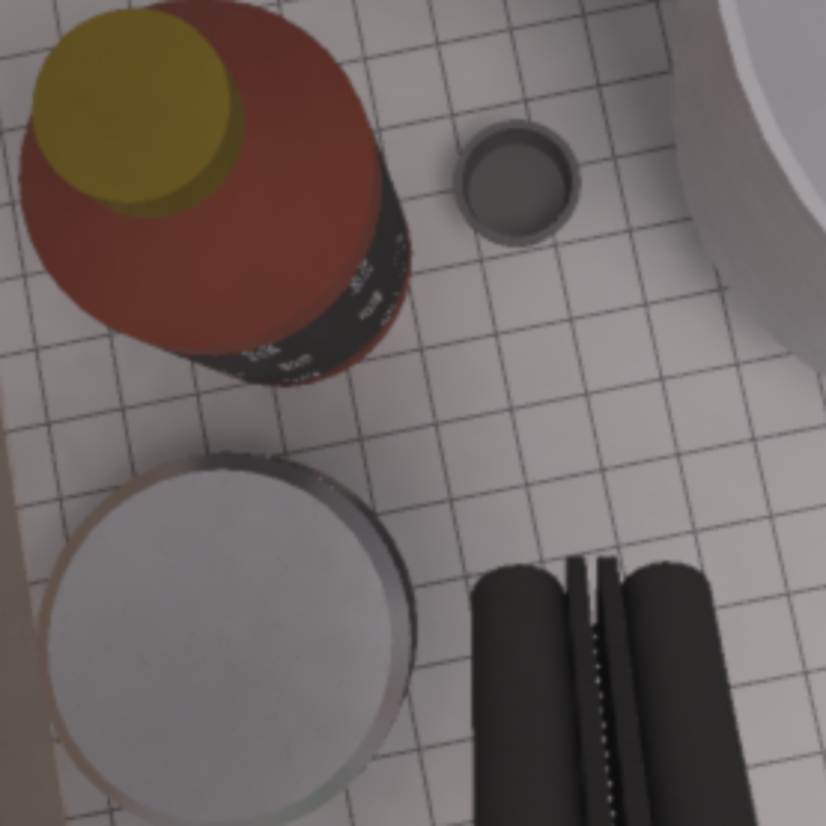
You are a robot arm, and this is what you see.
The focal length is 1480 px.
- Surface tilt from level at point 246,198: 58 deg
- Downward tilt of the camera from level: 85 deg
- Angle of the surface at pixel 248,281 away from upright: 32 deg
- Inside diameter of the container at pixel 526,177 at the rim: 27 millimeters
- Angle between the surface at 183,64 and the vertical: 90 deg
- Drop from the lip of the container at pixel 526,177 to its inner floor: 12 millimeters
